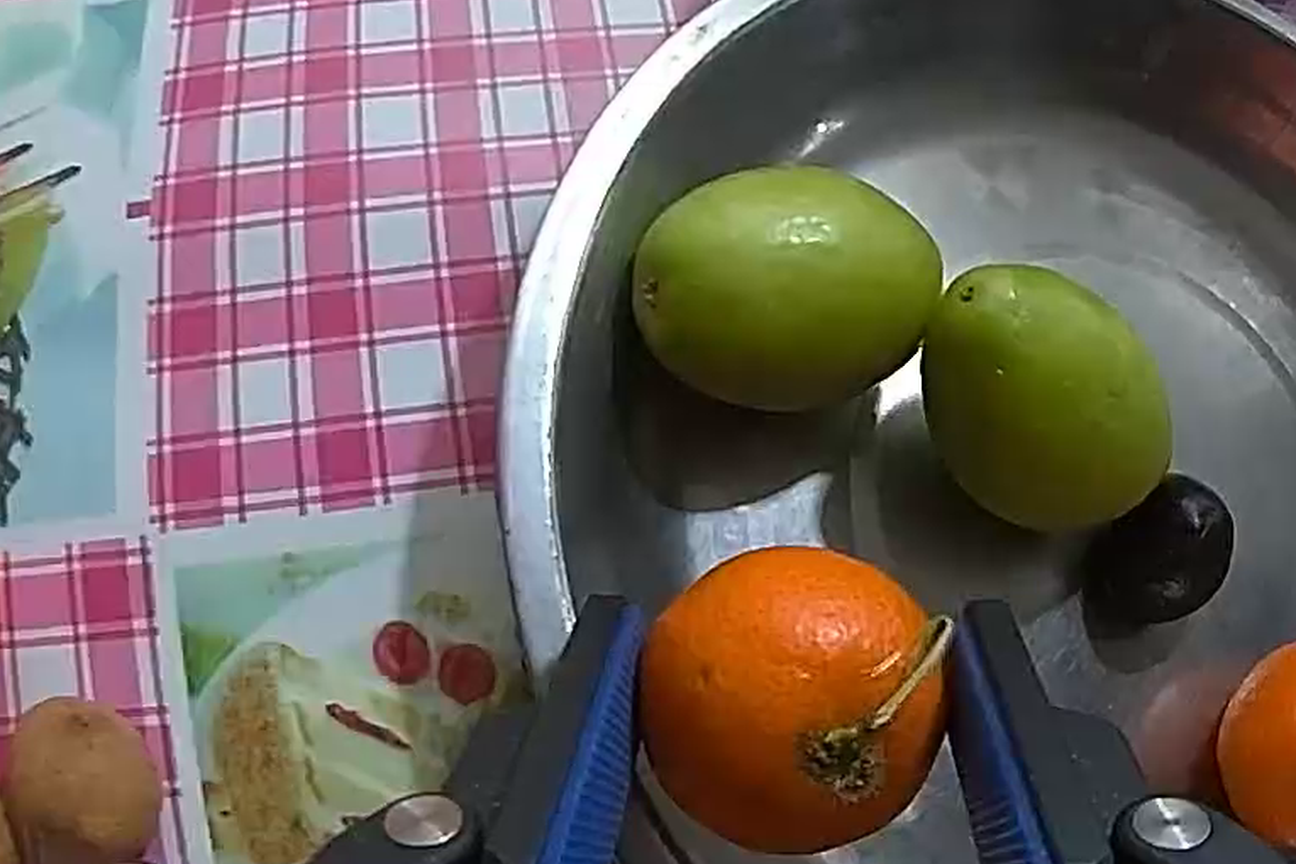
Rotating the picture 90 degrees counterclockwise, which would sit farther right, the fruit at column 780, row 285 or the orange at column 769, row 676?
the orange

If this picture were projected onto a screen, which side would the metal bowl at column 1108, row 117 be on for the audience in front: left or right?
right

